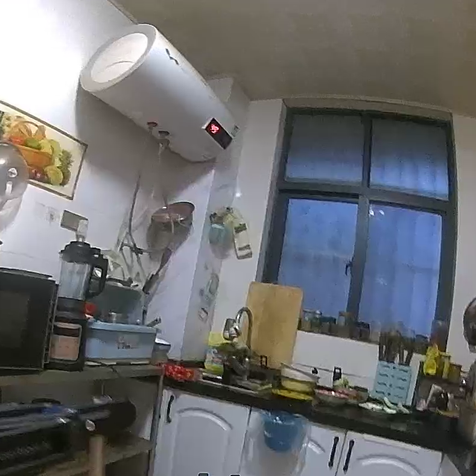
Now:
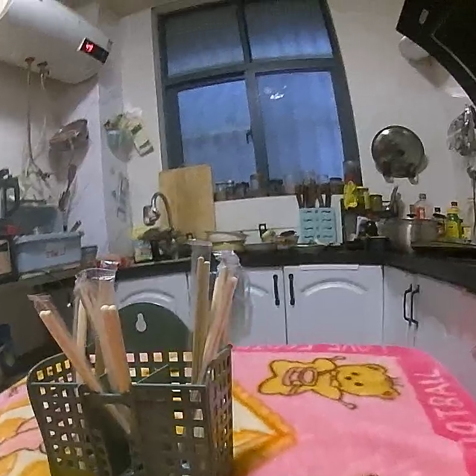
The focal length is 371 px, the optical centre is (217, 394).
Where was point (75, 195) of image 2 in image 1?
[163, 281]
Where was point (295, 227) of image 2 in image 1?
[369, 381]
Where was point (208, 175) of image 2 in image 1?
[299, 299]
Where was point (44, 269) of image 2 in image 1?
[111, 360]
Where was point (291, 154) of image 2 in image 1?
[384, 298]
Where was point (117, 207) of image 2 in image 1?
[201, 307]
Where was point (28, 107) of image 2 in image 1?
[139, 173]
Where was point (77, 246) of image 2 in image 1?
[151, 342]
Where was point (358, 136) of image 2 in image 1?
[454, 294]
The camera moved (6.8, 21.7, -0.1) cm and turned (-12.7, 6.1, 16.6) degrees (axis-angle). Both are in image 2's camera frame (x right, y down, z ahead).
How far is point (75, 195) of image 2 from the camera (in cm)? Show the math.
Same point in image 1: (163, 281)
Lens distortion: too large to triangulate
Estimated depth ~ 173.6 cm
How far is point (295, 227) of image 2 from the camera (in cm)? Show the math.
Same point in image 1: (369, 381)
Lens distortion: too large to triangulate
Estimated depth ~ 181.2 cm
